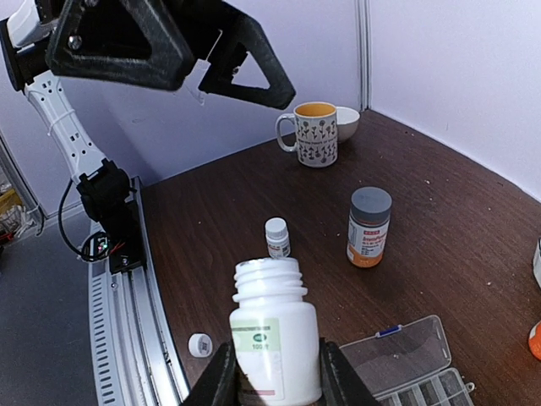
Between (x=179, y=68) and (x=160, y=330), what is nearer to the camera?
(x=179, y=68)

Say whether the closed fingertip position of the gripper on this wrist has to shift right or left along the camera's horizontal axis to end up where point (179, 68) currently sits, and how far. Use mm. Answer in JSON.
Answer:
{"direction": "left", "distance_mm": 35}

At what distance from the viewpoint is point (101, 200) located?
39.6 centimetres

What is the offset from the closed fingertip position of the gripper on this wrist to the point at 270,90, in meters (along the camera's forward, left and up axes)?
(0.081, 0.005, 0.125)

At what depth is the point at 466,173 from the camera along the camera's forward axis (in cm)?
52.8

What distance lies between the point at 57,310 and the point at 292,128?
26.64 inches

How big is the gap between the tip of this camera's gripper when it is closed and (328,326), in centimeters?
26.3

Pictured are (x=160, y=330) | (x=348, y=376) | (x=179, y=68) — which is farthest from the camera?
(x=160, y=330)

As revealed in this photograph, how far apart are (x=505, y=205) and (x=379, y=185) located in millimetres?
270

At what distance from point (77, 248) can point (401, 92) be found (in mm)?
898

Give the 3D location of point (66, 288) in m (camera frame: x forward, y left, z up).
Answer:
(0.404, 0.373, -0.157)

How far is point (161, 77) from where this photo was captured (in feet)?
0.302

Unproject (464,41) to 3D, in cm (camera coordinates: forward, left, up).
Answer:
(48.2, -43.1, 36.3)

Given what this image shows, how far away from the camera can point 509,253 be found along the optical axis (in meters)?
0.354

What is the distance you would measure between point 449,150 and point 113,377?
31.26 inches

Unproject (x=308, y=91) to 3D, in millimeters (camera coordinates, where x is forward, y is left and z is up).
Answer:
(777, -98, 312)

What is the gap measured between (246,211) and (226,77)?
13.56 inches

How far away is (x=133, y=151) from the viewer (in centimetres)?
63.0

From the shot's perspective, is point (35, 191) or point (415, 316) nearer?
point (415, 316)

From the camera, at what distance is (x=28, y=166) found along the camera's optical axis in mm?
505

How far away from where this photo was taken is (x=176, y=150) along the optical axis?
68.4 centimetres

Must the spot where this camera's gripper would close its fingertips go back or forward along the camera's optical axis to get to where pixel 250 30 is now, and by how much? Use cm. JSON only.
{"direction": "forward", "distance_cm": 7.9}

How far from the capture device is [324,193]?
0.535m

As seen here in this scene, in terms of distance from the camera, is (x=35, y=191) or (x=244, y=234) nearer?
(x=244, y=234)

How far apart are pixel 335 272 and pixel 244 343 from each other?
33.4 centimetres

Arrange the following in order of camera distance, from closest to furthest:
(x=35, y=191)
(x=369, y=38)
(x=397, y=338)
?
(x=397, y=338), (x=35, y=191), (x=369, y=38)

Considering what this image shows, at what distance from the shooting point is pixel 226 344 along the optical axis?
8.7 centimetres
